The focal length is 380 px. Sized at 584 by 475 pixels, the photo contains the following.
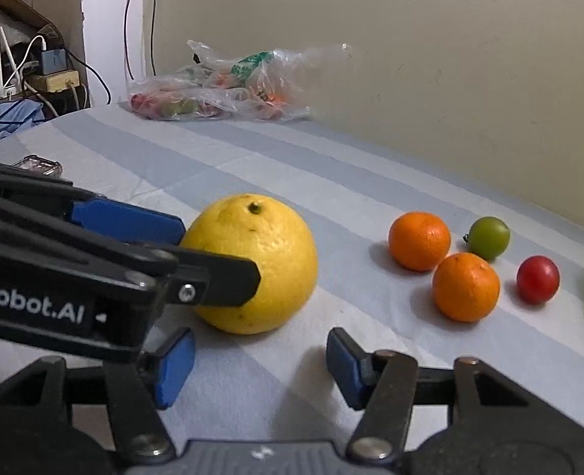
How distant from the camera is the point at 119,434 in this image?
5.6 centimetres

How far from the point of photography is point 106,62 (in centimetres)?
65.8

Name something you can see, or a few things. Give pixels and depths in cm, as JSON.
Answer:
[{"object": "green fruit", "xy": [490, 238], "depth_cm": 22.4}, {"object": "red fruit", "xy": [538, 279], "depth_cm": 18.8}]

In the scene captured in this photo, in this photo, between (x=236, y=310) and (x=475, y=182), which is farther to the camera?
(x=475, y=182)

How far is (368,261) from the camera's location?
8.89 inches

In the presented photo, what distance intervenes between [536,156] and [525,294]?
23.2cm

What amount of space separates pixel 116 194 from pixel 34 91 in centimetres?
52.5

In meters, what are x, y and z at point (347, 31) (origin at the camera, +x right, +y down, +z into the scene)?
(0.075, -0.263, 0.434)

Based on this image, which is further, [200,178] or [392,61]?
[392,61]

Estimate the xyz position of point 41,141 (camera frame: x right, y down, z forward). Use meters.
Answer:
(-0.325, -0.130, 0.407)

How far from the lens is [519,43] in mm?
309

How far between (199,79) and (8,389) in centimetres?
55.2

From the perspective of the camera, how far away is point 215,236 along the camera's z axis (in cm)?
13.3

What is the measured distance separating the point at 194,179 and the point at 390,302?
0.197 metres

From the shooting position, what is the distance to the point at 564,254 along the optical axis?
10.19 inches

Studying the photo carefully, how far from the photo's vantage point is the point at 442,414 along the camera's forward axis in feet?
0.416

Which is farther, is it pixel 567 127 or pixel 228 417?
pixel 567 127

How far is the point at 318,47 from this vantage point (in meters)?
0.470
